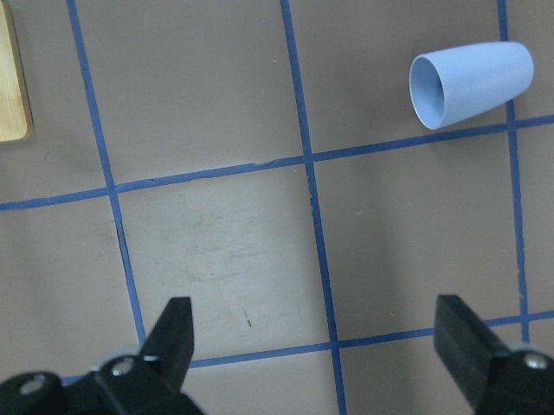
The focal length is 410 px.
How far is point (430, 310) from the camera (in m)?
0.50
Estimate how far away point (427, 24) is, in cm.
45.7
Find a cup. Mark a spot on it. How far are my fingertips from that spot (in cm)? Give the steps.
Where the fingertips would meet: pixel (313, 304), depth ≈ 15.9 cm
Cup: pixel (459, 82), depth ≈ 39.3 cm
Ahead = object depth - fingertip depth = 39.3 - 15.9 = 23.4 cm
Right of the fingertips ≈ 15.9 cm
Down from the fingertips ≈ -15.9 cm
Distance = √(ahead² + right² + down²) = √(23.4² + 15.9² + (-15.9)²) = 32.5 cm
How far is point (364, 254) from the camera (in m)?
0.49
